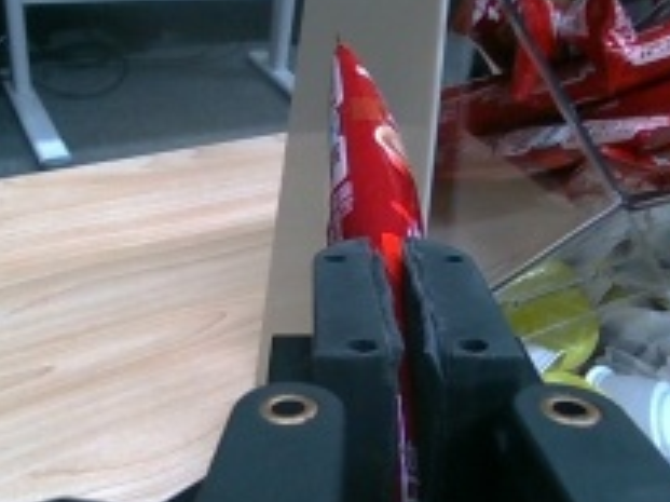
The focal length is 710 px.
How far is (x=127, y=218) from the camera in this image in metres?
0.452

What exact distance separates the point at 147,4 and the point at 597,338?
2.376 metres

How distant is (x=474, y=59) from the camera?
19.9cm

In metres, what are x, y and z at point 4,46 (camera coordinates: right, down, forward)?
(-0.870, -0.537, 1.827)

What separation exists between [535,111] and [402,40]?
0.044m

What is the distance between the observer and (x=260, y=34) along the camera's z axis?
7.721ft

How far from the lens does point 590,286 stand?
34.2cm

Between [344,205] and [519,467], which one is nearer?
[519,467]

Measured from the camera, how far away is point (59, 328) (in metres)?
0.370

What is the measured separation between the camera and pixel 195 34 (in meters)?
2.301

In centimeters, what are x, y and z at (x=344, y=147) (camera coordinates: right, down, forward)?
(0.2, -2.1, 14.1)

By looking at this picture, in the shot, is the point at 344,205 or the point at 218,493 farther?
the point at 344,205

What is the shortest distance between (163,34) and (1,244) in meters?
1.990

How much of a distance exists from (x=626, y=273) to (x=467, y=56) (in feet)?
0.644

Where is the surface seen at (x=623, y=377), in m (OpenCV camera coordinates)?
(0.123, 0.054, 0.302)

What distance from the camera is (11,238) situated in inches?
16.45

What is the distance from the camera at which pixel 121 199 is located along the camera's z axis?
1.535 feet

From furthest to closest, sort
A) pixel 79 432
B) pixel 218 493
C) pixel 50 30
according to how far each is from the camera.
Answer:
1. pixel 50 30
2. pixel 79 432
3. pixel 218 493

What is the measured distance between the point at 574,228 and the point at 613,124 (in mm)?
27

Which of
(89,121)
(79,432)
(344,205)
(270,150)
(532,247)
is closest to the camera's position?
(344,205)

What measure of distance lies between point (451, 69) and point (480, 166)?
0.030 metres

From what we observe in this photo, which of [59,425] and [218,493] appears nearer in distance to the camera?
[218,493]

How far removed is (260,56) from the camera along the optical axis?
225.6cm
